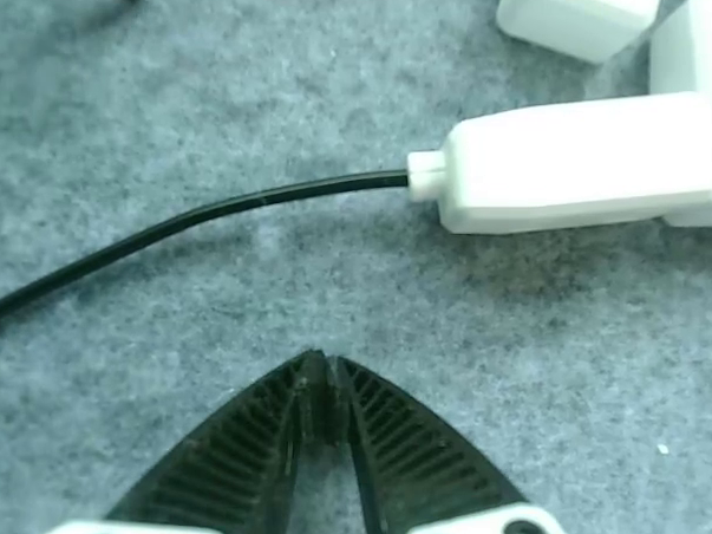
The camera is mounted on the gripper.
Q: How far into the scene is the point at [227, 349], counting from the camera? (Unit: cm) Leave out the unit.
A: 12.0
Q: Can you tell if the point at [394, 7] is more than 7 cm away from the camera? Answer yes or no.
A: yes
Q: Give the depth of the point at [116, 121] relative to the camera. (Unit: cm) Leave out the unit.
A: 12.0
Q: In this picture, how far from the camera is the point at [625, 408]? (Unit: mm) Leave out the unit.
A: 122
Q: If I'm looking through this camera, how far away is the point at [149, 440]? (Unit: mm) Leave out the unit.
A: 118
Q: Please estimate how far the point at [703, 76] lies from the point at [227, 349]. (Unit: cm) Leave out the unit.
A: 11.7
